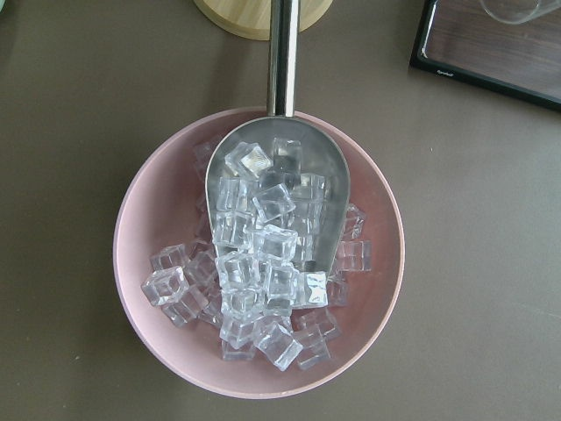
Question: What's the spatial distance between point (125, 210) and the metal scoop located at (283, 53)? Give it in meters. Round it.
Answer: 0.15 m

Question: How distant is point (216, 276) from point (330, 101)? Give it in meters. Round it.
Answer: 0.20 m

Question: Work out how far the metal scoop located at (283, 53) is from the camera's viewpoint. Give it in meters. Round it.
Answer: 0.26 m

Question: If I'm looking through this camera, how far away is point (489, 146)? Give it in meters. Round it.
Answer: 0.40 m

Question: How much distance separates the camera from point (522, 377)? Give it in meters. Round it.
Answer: 0.39 m

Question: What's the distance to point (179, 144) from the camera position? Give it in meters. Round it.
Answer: 0.28 m

